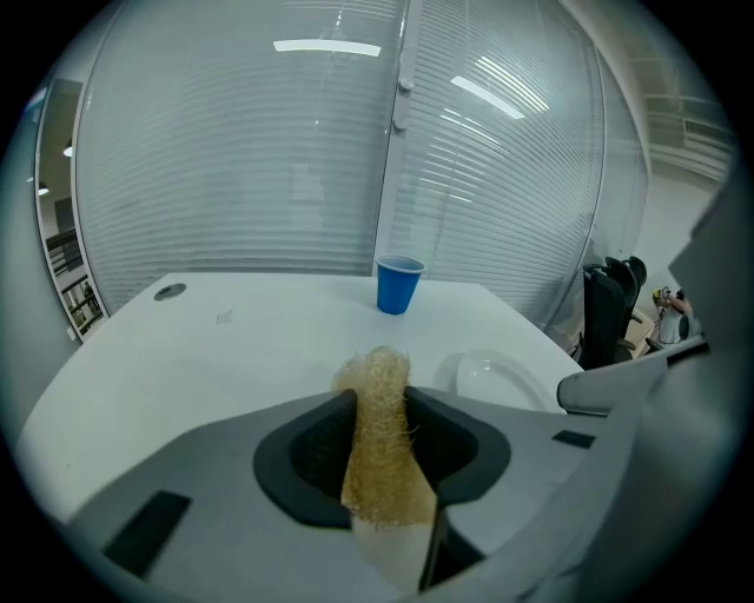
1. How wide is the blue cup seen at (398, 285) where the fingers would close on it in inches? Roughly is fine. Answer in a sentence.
That'd be about 2in.
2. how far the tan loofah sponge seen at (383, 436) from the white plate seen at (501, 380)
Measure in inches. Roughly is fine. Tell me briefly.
Best guess: 7in.
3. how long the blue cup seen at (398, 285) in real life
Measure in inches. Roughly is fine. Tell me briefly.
Estimated 4in.
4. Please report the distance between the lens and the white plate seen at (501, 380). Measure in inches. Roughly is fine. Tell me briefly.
Around 7in.
